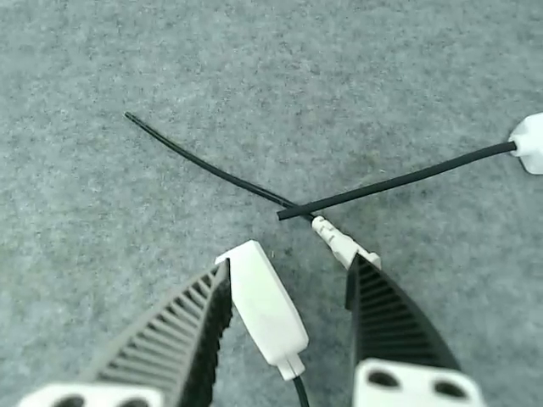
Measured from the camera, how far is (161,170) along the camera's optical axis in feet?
0.709

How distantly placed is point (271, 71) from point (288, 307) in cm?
15.7

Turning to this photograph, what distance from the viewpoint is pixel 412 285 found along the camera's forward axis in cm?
18.5

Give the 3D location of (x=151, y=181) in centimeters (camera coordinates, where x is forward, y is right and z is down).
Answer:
(21.3, -6.6, -1.3)

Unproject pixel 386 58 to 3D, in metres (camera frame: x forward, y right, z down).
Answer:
(0.250, 0.076, -0.096)

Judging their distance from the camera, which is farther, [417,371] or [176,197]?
[176,197]

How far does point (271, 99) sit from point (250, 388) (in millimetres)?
162

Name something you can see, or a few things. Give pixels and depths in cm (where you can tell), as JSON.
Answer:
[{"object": "cable", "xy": [259, 306]}, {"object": "small white plug", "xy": [339, 244], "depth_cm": 18.1}]

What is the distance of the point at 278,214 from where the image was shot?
19.5 cm

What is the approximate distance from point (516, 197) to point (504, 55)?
106 millimetres

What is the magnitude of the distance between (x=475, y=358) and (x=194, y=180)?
0.532 feet

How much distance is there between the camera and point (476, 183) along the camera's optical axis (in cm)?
20.9

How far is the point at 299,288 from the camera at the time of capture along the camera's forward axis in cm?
18.6

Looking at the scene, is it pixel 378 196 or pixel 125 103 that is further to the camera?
pixel 125 103

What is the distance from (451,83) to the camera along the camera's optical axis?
0.240 m

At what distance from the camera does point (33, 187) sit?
213 millimetres

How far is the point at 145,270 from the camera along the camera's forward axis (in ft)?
0.626
